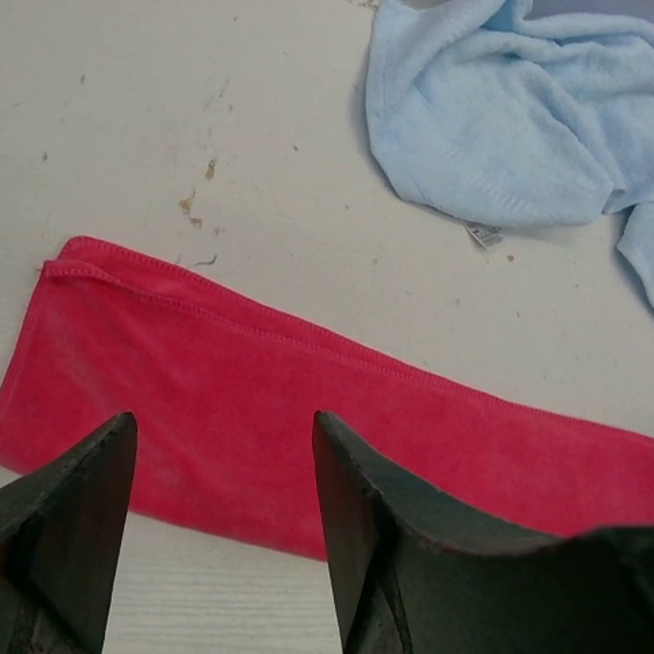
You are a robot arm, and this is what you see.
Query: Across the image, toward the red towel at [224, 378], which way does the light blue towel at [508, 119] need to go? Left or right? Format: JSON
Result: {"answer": "left"}
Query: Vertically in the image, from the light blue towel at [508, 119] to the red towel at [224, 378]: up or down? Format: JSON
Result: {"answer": "down"}
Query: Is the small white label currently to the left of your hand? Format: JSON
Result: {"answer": false}
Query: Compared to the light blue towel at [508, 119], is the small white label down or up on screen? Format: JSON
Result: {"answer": "down"}
